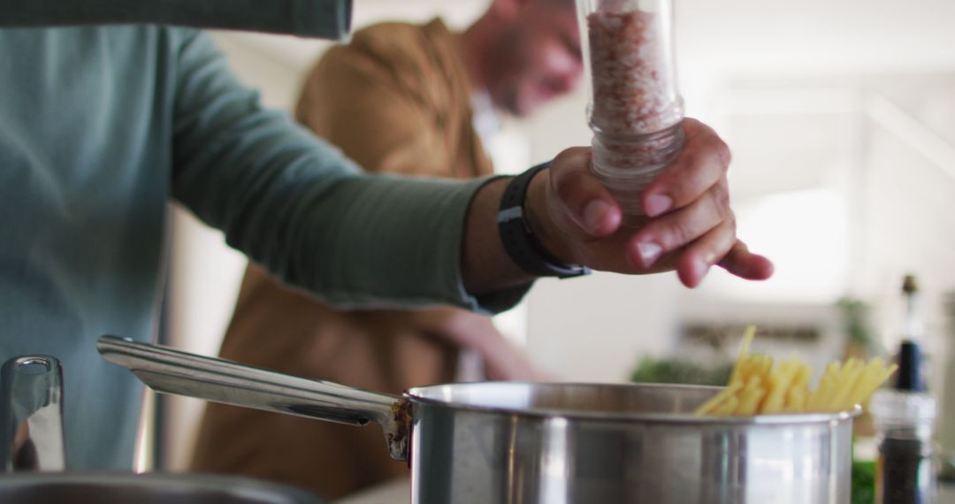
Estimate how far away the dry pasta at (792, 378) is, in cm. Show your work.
Endpoints: (695, 413), (895, 368)
True span ~ 8.8 cm
Span in the image = sqrt((895 - 695)**2 + (413 - 368)**2) = 205 px
Focal length ~ 950 px
Distance = focal length * true span / span in the image = 950 * 8.8 / 205 = 40.8 cm
